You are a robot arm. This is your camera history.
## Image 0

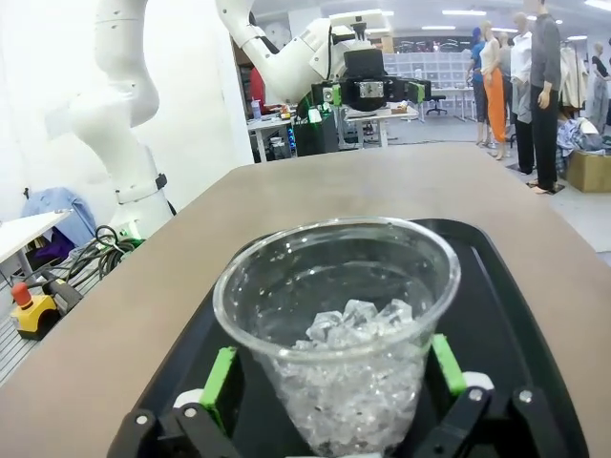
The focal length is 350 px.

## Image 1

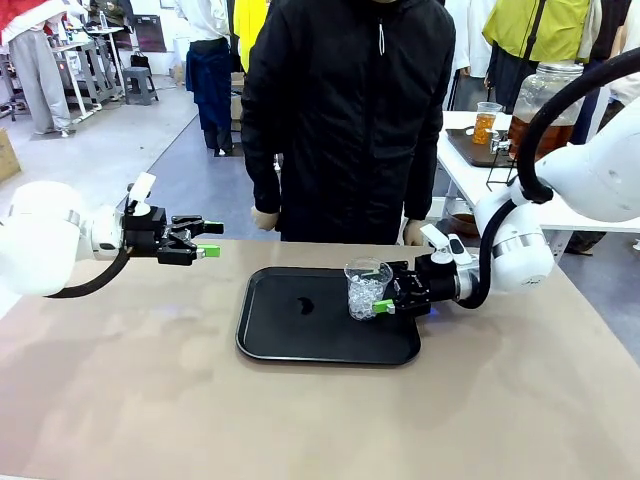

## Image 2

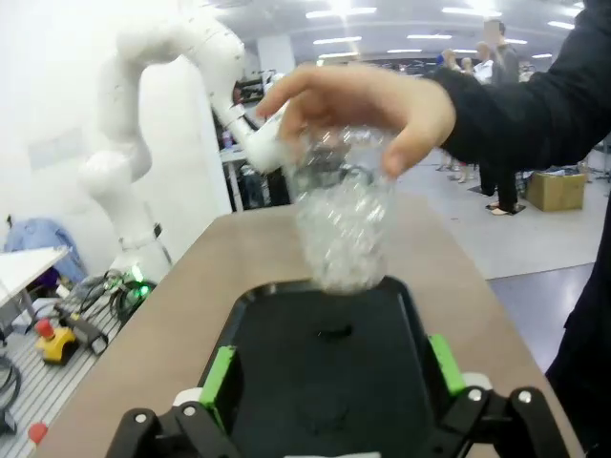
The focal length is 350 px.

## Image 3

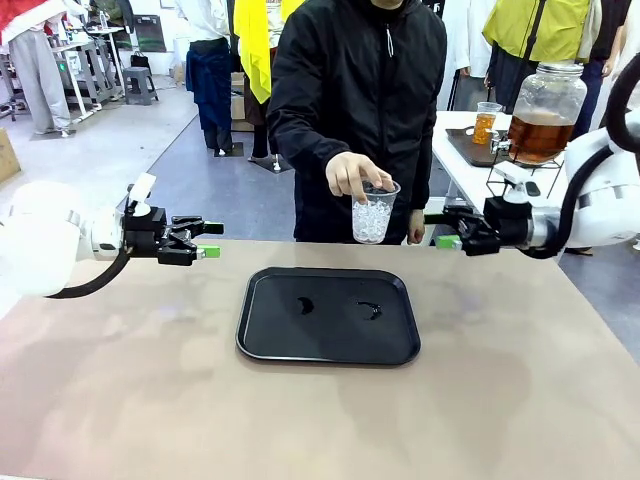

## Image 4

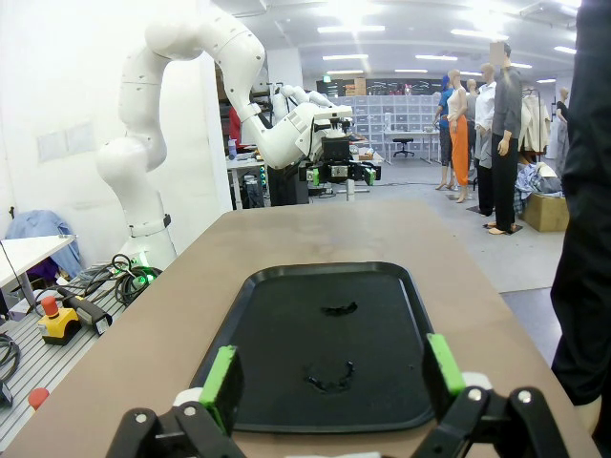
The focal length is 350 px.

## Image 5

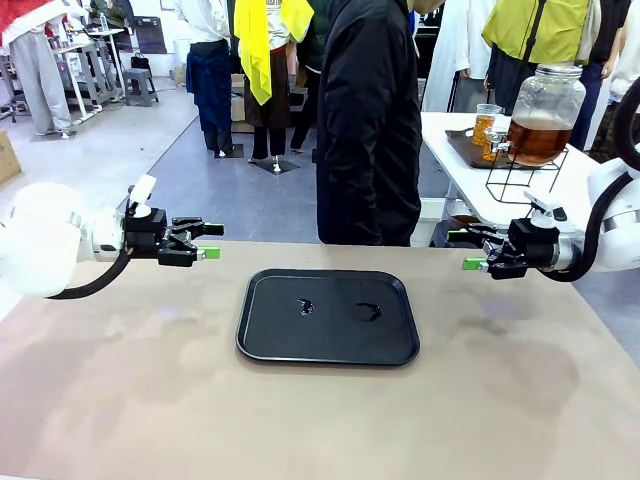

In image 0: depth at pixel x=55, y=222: 840 millimetres.
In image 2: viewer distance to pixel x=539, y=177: 2737 millimetres.
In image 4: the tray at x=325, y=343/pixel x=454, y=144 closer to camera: The tray at x=325, y=343.
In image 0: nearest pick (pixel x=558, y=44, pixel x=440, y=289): Pixel x=440, y=289.
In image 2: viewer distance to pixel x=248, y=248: 730 millimetres.
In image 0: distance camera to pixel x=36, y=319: 475 millimetres.
